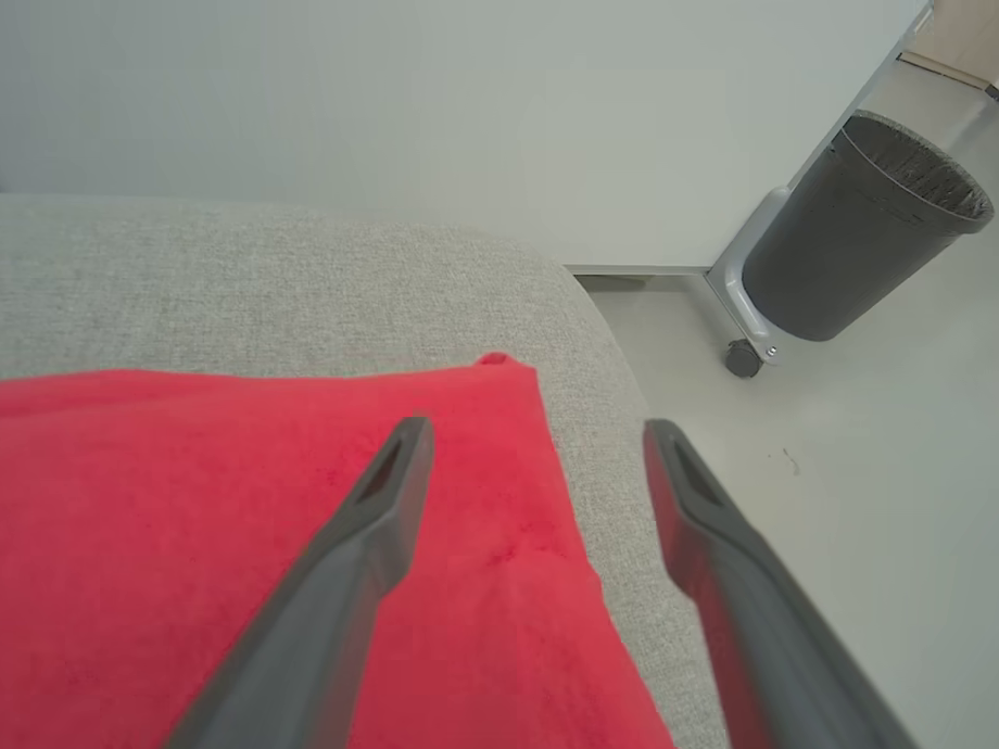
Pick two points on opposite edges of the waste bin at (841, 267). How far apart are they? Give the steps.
Actual size ≈ 38.8 cm
Endpoints: (789, 332), (937, 148)
Size in the image = √((937 - 789)² + (332 - 148)²) = 236 px
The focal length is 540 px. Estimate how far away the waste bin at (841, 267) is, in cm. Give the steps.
Distance from the camera = focal length · actual size / size in the image = 540 · 38.8 / 236 = 88.8 cm
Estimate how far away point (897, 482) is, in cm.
85.3
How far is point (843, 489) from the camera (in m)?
0.81
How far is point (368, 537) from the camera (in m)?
0.08
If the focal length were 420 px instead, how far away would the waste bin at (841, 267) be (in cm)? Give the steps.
Distance from the camera = focal length · actual size / size in the image = 420 · 38.8 / 236 = 69.1 cm
